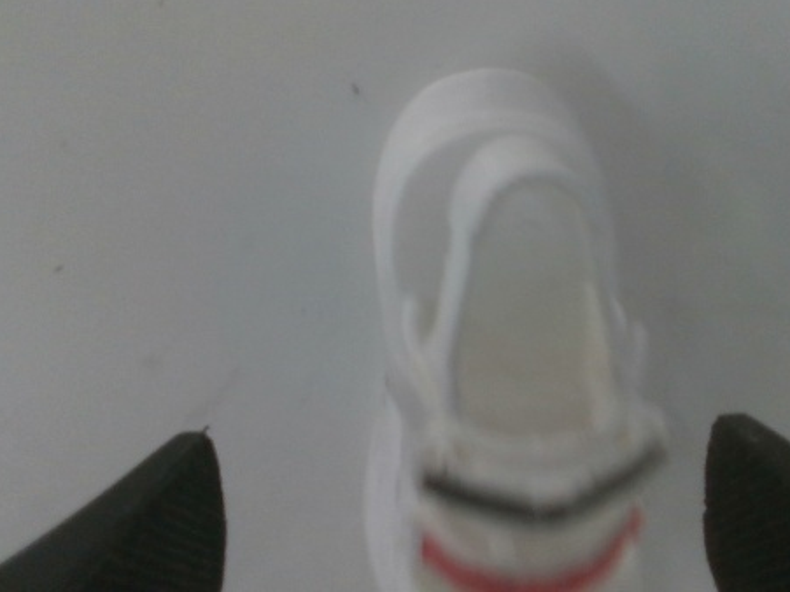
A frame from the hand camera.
> How would you describe where the shoe @ x=514, y=312 is, relative to the fingers, on all three gripper axes?
The shoe @ x=514, y=312 is 0.4 in to the right, 0.0 in up and 2.2 in forward.
